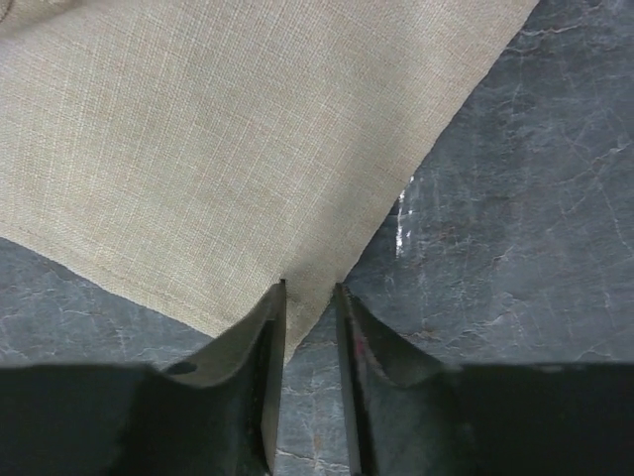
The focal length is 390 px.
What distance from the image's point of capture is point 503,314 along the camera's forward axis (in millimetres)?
149

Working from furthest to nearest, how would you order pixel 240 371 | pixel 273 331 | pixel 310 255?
pixel 310 255
pixel 273 331
pixel 240 371

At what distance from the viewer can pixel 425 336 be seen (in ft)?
0.506

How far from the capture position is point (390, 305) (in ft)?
0.498

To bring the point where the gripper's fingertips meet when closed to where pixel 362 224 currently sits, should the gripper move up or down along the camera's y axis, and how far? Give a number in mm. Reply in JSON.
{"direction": "up", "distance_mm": 26}

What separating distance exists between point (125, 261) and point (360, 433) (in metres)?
0.123

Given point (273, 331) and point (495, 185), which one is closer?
point (273, 331)

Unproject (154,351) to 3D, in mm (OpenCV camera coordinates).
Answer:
(-70, 49, 167)

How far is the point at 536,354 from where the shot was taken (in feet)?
0.501

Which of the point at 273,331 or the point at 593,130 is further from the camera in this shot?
the point at 593,130

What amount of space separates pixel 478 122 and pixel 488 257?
49 mm

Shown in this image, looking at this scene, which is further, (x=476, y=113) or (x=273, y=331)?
(x=476, y=113)

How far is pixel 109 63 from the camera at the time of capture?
13.2 centimetres

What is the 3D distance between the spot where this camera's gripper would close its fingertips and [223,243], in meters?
0.038

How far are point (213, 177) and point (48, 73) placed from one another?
0.067 m

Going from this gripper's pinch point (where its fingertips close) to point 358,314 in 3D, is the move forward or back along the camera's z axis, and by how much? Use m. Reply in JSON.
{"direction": "back", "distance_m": 0.040}

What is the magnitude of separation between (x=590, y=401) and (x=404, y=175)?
110 mm

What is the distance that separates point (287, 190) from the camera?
0.462 ft

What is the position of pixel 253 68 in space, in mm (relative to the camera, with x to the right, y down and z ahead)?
(-21, -57, 129)

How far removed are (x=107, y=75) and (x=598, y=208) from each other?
0.178 metres

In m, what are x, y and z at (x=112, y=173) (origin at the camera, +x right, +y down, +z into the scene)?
(-0.077, -0.025, 0.145)

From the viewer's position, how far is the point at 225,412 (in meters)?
0.049

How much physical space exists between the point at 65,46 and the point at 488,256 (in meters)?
0.167

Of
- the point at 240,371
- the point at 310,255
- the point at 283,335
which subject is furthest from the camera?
the point at 310,255

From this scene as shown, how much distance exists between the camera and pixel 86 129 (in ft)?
0.461

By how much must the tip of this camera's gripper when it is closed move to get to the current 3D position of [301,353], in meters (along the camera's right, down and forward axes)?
(-0.004, 0.027, 0.012)

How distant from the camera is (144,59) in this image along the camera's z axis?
5.16 inches
